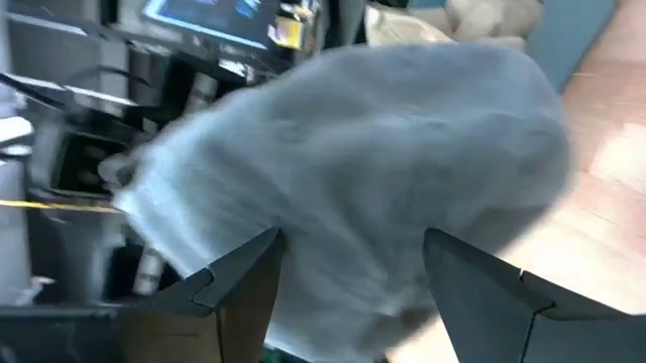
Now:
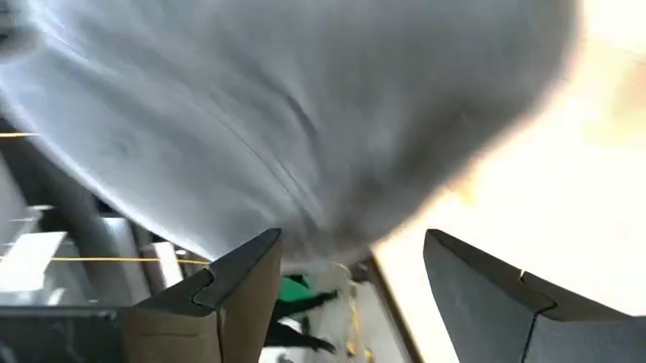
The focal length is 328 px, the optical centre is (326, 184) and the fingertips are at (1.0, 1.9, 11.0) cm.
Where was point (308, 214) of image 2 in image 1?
[376, 311]
